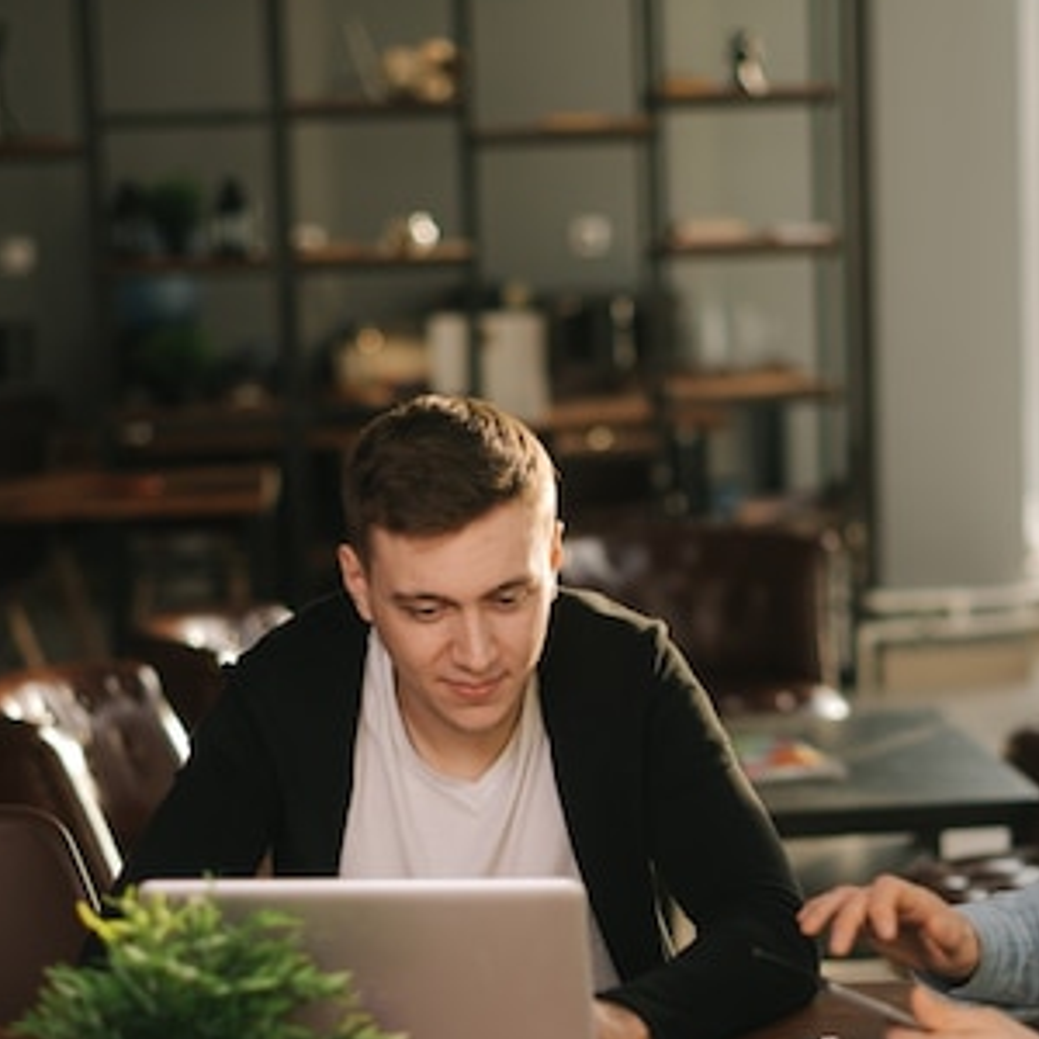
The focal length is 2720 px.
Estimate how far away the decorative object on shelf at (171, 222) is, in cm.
1034.4
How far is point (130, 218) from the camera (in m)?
11.375
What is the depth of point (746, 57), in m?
9.539
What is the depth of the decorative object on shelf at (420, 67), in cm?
983.6
